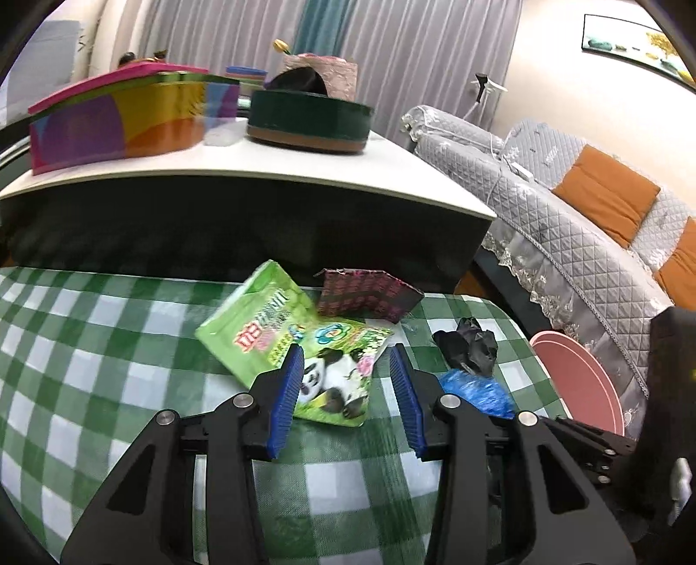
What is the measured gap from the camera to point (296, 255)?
0.214m

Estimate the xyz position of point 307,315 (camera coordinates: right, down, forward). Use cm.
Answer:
(-3.2, 2.6, 20.9)

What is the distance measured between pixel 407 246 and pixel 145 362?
22.7 centimetres

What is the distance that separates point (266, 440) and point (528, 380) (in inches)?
9.71

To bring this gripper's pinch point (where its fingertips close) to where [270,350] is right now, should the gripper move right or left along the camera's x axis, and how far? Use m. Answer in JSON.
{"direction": "left", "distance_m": 0.051}

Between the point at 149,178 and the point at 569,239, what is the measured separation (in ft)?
2.777

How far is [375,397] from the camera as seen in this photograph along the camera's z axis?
16.7 cm

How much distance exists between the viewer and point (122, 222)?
157mm

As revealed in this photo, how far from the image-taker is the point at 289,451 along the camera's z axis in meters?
0.127

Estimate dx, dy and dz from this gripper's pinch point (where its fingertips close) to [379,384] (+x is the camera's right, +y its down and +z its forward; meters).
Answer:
(0.022, 0.036, 0.045)

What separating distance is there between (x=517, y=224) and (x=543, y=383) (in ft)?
2.299

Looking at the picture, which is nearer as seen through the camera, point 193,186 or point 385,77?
point 193,186

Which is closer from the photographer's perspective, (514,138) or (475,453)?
(475,453)

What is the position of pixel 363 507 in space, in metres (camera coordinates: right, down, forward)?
(0.008, 0.122, 0.107)

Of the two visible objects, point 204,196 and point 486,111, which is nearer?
point 204,196

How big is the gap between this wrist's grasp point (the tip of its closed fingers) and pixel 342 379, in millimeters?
27

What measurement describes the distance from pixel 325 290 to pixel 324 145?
0.147m

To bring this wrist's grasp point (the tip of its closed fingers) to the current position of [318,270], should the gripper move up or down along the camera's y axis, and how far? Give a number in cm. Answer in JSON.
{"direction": "up", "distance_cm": 4.6}

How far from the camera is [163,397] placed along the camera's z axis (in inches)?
4.95

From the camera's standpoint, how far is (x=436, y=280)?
26.3 cm

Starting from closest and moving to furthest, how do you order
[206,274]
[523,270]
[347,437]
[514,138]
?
[347,437], [206,274], [523,270], [514,138]

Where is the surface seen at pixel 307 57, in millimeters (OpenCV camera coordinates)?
(-107, -597, 512)

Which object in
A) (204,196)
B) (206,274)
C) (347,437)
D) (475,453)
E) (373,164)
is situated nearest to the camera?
(475,453)

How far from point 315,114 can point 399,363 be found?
22.8 centimetres

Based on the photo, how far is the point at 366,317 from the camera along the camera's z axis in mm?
224

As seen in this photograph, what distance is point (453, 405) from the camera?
0.237 ft

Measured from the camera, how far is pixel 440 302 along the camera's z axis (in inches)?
10.21
